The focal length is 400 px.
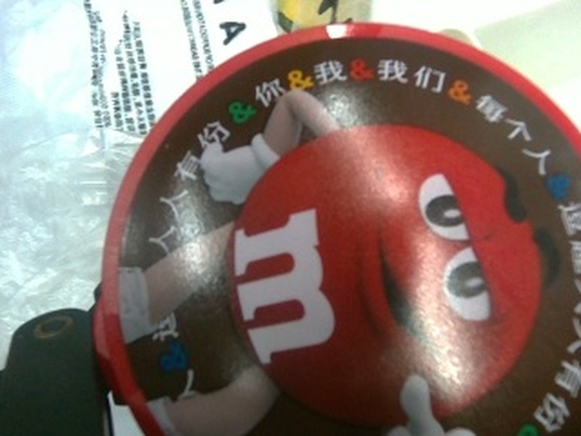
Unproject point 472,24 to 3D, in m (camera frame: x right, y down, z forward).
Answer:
(0.057, -0.061, 0.122)

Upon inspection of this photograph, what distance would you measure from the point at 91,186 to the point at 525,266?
154 millimetres

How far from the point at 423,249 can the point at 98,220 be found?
0.442 ft

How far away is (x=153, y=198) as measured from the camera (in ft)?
0.205

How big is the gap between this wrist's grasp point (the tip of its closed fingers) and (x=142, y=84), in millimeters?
139

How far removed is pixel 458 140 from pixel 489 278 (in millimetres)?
22

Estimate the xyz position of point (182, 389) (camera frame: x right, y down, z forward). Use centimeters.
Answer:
(-1.6, 2.5, 5.8)

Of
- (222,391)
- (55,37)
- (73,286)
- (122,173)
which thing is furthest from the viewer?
(55,37)

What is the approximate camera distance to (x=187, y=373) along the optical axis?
0.192 ft

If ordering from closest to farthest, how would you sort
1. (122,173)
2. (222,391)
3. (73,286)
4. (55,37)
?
1. (222,391)
2. (73,286)
3. (122,173)
4. (55,37)

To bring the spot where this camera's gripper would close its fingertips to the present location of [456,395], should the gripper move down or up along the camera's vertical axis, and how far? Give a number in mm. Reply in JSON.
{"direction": "down", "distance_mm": 20}

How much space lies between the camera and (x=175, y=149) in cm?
6.3

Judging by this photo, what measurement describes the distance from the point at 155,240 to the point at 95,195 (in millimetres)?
114

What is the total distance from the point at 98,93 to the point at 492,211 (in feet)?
0.628

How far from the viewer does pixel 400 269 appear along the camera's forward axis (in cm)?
6.0

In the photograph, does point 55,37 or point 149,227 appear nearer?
point 149,227

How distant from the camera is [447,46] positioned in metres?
0.065

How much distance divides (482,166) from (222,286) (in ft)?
0.149

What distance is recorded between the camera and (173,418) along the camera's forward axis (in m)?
0.057

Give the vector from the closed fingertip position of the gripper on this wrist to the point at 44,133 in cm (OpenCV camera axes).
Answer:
(-10.5, -3.9, 4.1)

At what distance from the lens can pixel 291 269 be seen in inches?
2.37

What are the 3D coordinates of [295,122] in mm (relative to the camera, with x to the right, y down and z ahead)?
(1, -15, 64)

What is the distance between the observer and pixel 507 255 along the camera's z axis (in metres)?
0.061

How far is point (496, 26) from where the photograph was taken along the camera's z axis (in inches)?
4.95

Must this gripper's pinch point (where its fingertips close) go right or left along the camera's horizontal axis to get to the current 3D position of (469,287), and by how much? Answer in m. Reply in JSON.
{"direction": "right", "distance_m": 0.017}

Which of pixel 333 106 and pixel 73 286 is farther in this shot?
pixel 73 286

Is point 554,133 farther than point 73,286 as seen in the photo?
No
